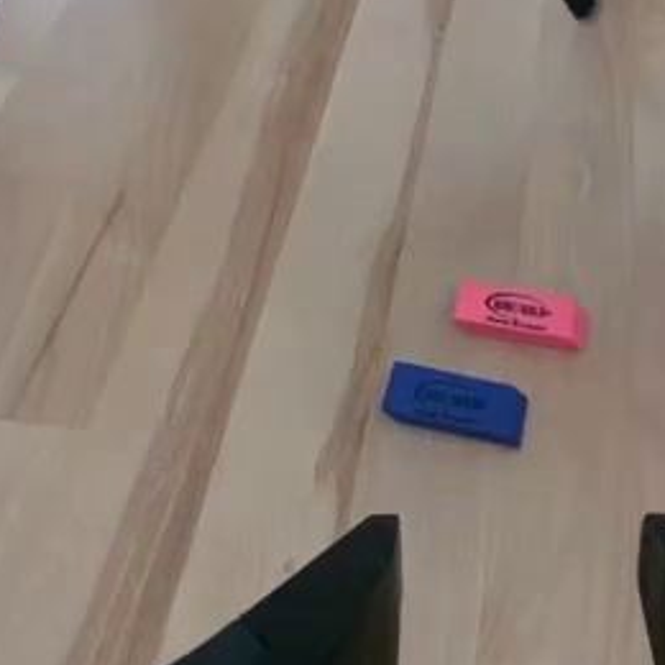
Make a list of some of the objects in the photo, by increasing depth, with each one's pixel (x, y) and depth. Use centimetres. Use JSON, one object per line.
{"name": "blue eraser", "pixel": [415, 395], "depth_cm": 29.1}
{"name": "pink eraser", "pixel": [525, 315], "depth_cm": 31.3}

